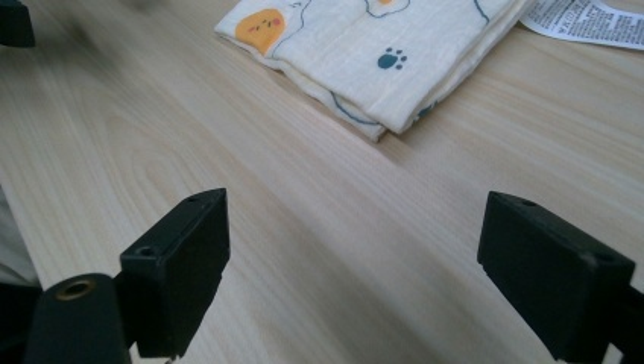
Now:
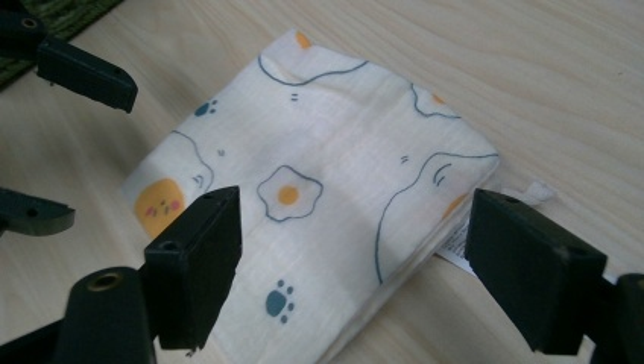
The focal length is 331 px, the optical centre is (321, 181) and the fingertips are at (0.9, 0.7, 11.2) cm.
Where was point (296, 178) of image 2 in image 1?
out of view
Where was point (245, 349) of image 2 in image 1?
[365, 89]
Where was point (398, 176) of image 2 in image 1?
out of view
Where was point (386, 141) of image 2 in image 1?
out of view
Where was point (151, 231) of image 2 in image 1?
[256, 39]
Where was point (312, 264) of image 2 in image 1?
[416, 31]
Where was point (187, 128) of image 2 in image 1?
out of view
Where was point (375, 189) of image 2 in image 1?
out of view
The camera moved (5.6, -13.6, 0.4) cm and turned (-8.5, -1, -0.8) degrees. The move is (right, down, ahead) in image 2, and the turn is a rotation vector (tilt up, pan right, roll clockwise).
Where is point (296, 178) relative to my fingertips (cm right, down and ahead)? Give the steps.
Same point in image 1: out of view, so can't triangulate
Estimated depth ≈ 16.1 cm
Right of the camera = (x - centre x) · depth / focal length = (296 - 321) · 16.1 / 331 = -1.2 cm
Down from the camera = (y - centre y) · depth / focal length = (178 - 181) · 16.1 / 331 = -0.1 cm
From the fingertips = (right, down, depth) - fingertips = (-1.2, -0.1, 16.1) - (0.9, 0.7, 11.2) = (-2.1, -0.8, 4.9) cm
Between the fingers? no
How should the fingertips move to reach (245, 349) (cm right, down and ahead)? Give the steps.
Same point in image 1: (365, 89)
Lens distortion: small
With the camera's turn undone = (365, 89) rotated by (8.5, 1, 0.8) degrees = (375, 34)
Disparity in y = 34 - 349 = -315 px
Pixels from centre = 34 - 181 = -147 px
Depth = (focal length · move down - pixels from centre · move ahead) / disparity = (331 · (-13.6) - (-147) · 0.4) / (-315) = (-4501.6 - (-58.8)) / (-315) = -4442.8 / (-315) = 14.1 cm
Right of the camera = (x - centre x) · depth / focal length = (245 - 321) · 14.1 / 331 = -3.2 cm
Down from the camera = (y - centre y) · depth / focal length = (349 - 181) · 14.1 / 331 = 7.2 cm
From the fingertips = (right, down, depth) - fingertips = (-3.2, 7.2, 14.1) - (0.9, 0.7, 11.2) = (-4.1, 6.5, 2.9) cm
Between the fingers? no
